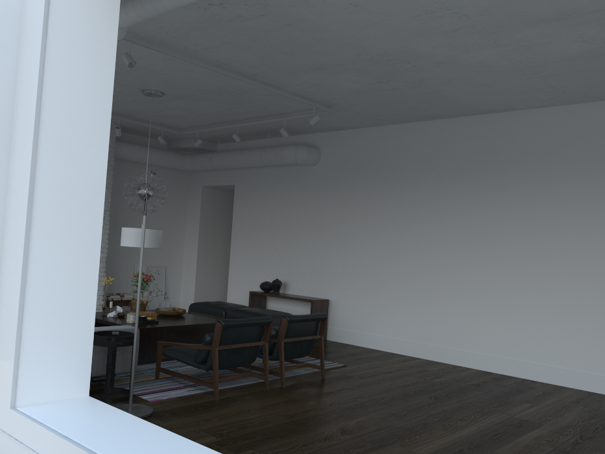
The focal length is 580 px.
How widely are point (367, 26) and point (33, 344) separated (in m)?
3.54

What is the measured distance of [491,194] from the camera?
723 cm

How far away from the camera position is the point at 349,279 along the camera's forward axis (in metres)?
8.59

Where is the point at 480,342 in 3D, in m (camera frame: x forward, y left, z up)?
(7.19, -2.21, -1.43)

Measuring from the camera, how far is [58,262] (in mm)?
2624

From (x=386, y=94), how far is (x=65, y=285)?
4.92 meters

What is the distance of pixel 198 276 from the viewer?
11.1 metres

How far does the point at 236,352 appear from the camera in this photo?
5.29 m

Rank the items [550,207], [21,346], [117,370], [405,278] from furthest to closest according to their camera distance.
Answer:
[405,278] → [550,207] → [117,370] → [21,346]

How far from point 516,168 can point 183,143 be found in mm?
6020

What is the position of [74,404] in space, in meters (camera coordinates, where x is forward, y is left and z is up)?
(2.61, 1.03, -0.80)

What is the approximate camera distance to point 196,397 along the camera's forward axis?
5.04m

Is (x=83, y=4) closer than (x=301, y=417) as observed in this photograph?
Yes

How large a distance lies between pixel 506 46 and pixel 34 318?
432 centimetres

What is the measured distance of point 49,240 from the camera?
8.51 ft

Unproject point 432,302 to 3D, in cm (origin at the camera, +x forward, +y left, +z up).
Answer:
(766, -172, -100)

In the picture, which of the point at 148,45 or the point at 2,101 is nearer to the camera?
the point at 2,101

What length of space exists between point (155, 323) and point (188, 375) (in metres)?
0.95

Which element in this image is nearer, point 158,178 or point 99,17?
point 99,17

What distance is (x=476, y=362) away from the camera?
719 cm

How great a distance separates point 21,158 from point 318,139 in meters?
6.12

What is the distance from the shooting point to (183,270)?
36.9ft

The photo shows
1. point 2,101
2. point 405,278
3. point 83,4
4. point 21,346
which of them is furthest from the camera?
point 405,278
